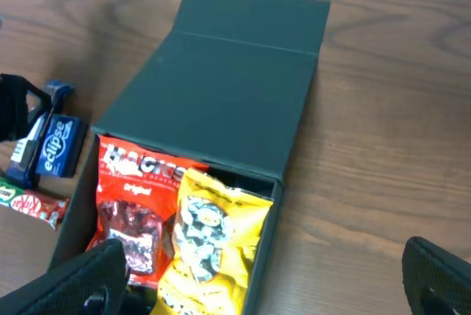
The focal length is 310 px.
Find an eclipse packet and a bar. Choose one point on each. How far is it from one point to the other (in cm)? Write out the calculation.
Eclipse packet: pixel (56, 144), depth ≈ 37.9 cm
Bar: pixel (21, 194), depth ≈ 37.5 cm
Difference in the image plane ≈ 7.5 cm
Depth difference = 37.9 - 37.5 = 0.4 cm
Straight-line distance = sqrt(difference in the image plane^2 + depth difference^2) = sqrt(7.5^2 + 0.4^2) = 7.5 cm
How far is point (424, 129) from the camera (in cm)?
34.4
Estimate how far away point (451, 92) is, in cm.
34.8
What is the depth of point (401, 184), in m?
0.335
